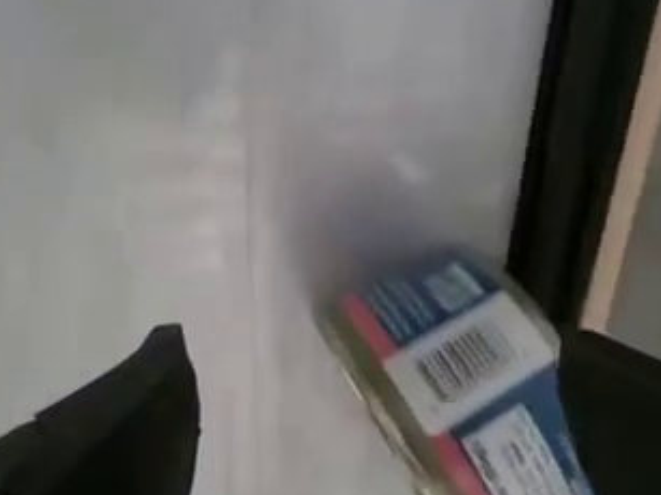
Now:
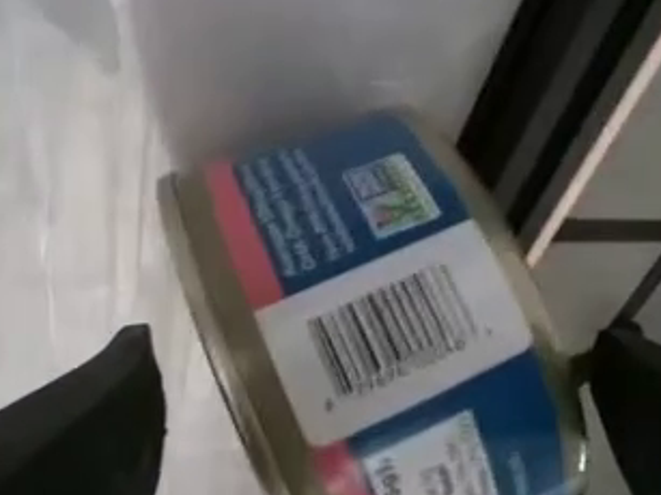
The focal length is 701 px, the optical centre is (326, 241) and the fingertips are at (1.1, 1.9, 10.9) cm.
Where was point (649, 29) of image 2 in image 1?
[609, 167]
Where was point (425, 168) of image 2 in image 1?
[474, 275]
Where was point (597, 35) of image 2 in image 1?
[577, 178]
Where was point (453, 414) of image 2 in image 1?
[512, 406]
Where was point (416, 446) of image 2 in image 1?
[493, 430]
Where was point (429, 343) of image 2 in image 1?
[489, 365]
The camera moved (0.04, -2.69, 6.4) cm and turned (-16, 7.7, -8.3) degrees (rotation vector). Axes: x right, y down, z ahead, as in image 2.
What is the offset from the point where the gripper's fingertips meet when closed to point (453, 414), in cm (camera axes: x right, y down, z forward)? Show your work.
Match in image 1: (512, 406)
Lens distortion: small
Corrected for the turn = (512, 406) rotated by (16, -7.7, 8.3) degrees = (400, 223)
Disparity in y = 223 - 414 = -191 px
Pixels from centre = 223 - 241 = -18 px
Depth = (focal length * move down - pixels from centre * move ahead) / disparity = (701 * (-2.69) - (-18) * 6.4) / (-191) = (-1885.69 - (-115.2)) / (-191) = -1770.49 / (-191) = 9.3 cm
Right of the camera = (x - centre x) * depth / focal length = (453 - 326) * 9.3 / 701 = 1.7 cm
Down from the camera = (y - centre y) * depth / focal length = (414 - 241) * 9.3 / 701 = 2.3 cm
Offset = (right, down, depth) - fingertips = (1.7, 2.3, 9.3) - (1.1, 1.9, 10.9) = (0.6, 0.4, -1.6) cm
If I closed now, would that point be between the fingertips? yes
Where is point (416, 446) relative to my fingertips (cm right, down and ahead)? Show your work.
Match in image 1: (493, 430)
Lens distortion: small
Corrected for the turn = (493, 430) rotated by (16, -7.7, 8.3) degrees = (378, 243)
Disparity in y = 243 - 446 = -203 px
Pixels from centre = 243 - 241 = 2 px
Depth = (focal length * move down - pixels from centre * move ahead) / disparity = (701 * (-2.69) - 2 * 6.4) / (-203) = (-1885.69 - 12.8) / (-203) = -1898.49 / (-203) = 9.4 cm
Right of the camera = (x - centre x) * depth / focal length = (416 - 326) * 9.4 / 701 = 1.2 cm
Down from the camera = (y - centre y) * depth / focal length = (446 - 241) * 9.4 / 701 = 2.7 cm
Offset = (right, down, depth) - fingertips = (1.2, 2.7, 9.4) - (1.1, 1.9, 10.9) = (0.1, 0.8, -1.5) cm
If I closed now, would that point be between the fingertips? yes
